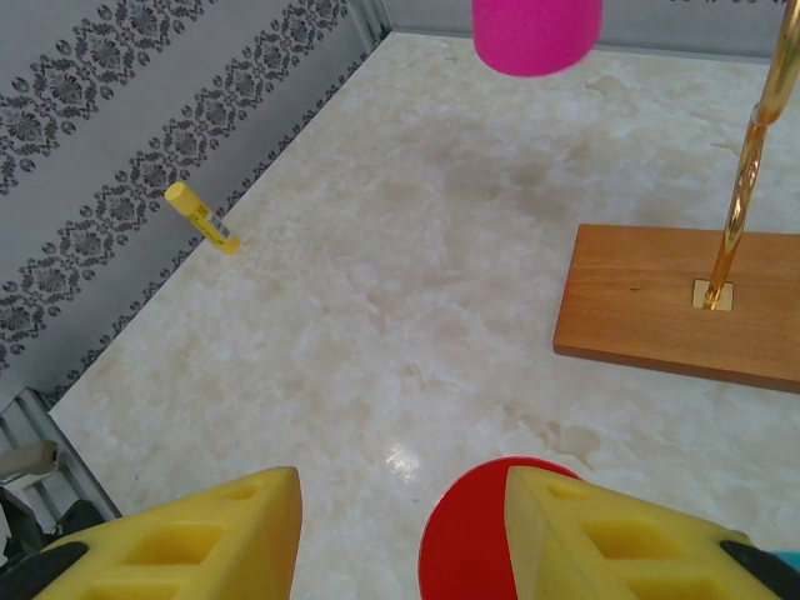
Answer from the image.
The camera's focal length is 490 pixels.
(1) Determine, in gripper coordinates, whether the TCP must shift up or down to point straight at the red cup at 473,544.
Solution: down
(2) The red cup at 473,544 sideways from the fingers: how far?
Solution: 1.2 in to the right
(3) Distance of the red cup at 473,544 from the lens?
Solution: 8.1 in
